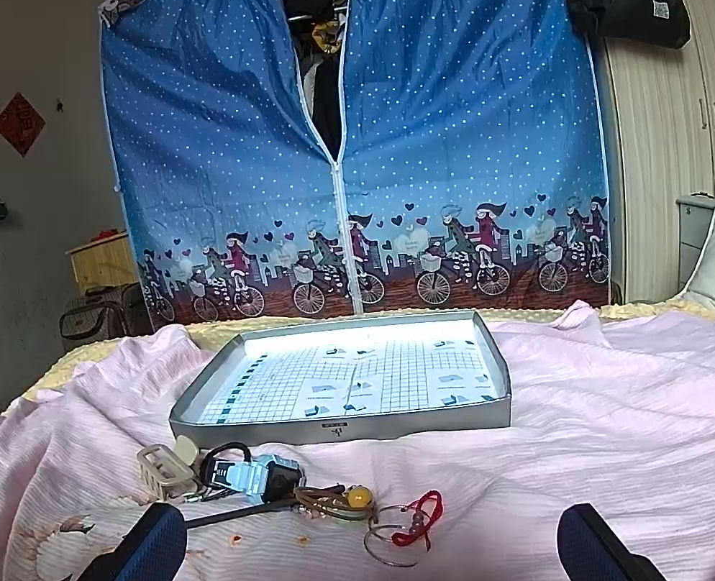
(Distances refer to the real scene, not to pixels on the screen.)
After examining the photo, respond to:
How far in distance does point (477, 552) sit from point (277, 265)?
115.2 cm

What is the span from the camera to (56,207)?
7.405 feet

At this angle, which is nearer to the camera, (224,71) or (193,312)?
(224,71)

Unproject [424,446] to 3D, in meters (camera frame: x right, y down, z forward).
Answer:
(0.058, 0.133, 0.359)

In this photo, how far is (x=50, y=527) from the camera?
9.31 inches

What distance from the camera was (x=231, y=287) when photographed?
4.444 ft

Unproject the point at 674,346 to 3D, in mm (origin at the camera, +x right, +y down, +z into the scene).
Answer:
(395, 49, 448)

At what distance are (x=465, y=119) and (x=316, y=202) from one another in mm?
471

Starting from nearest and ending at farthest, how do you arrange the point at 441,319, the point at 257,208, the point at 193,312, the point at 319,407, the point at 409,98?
the point at 319,407, the point at 441,319, the point at 409,98, the point at 257,208, the point at 193,312

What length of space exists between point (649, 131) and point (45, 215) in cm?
293.9

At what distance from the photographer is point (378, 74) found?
1157 mm

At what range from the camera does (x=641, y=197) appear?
1.140m

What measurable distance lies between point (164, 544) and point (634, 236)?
143.6 centimetres

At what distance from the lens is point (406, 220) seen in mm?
1205

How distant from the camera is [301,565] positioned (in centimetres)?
22.2

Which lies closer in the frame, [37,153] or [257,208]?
[257,208]

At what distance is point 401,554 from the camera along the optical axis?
0.786 ft

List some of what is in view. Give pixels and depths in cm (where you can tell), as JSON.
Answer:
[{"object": "red string", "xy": [424, 513]}, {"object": "metal ring", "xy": [395, 543]}, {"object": "bed", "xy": [631, 426], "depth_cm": 33.2}, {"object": "tray", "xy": [350, 430], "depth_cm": 38.7}]
